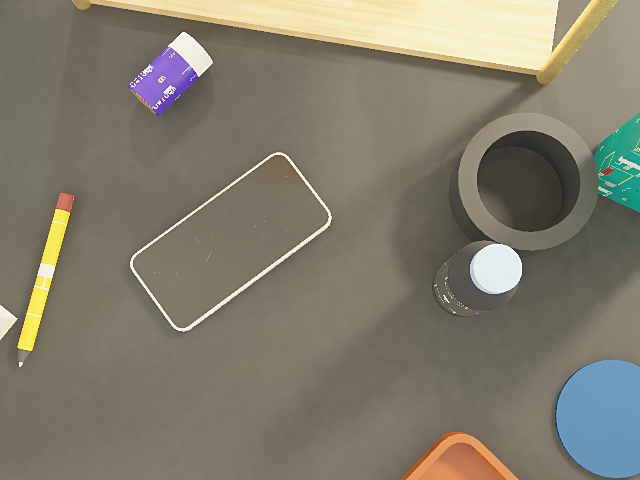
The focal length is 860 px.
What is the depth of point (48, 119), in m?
0.686
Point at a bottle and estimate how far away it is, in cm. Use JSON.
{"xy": [477, 279], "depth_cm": 52.9}
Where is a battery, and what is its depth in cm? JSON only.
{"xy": [170, 74], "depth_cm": 65.8}
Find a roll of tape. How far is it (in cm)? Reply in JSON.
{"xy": [556, 152], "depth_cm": 65.4}
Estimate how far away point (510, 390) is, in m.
0.655
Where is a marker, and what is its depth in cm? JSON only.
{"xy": [44, 276], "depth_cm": 65.7}
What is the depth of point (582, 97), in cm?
68.8
